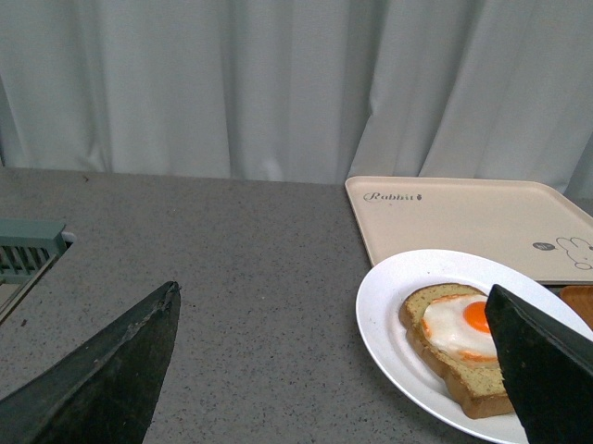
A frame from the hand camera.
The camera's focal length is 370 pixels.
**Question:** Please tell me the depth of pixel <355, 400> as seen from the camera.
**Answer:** 31.7 cm

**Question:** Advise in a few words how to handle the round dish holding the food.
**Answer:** Grip the rim and keep it level.

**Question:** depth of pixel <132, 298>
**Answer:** 40.3 cm

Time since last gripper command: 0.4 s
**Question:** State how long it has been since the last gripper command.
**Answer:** 0.4 seconds

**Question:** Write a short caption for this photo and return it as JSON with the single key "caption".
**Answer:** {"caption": "A slice of bread topped with a fried egg on a white plate, beside a beige board on a dark grey table"}

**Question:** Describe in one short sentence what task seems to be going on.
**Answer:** A robot gripper seems to be preparing or serving toast with an egg on a plate.

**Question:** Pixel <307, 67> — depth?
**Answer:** 54.1 cm

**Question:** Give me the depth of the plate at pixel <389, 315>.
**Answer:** 38.1 cm

